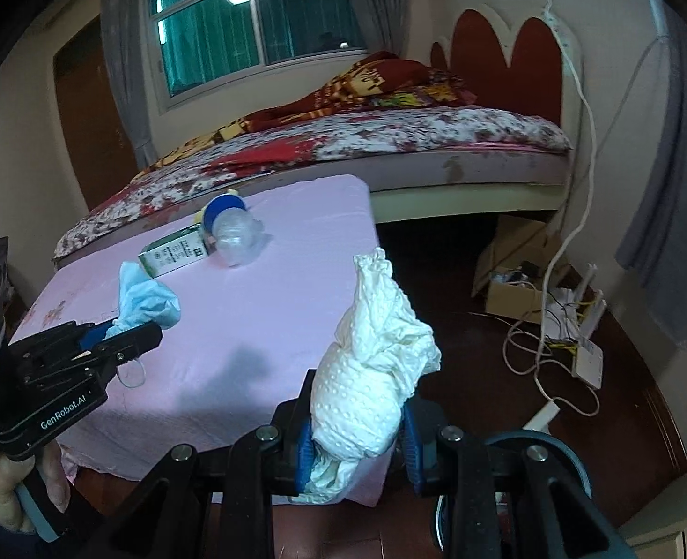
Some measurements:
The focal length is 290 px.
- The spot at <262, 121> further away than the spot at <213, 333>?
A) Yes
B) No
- A) Yes
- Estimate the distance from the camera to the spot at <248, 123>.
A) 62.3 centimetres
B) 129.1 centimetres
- B) 129.1 centimetres
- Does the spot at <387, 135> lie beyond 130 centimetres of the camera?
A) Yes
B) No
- B) No
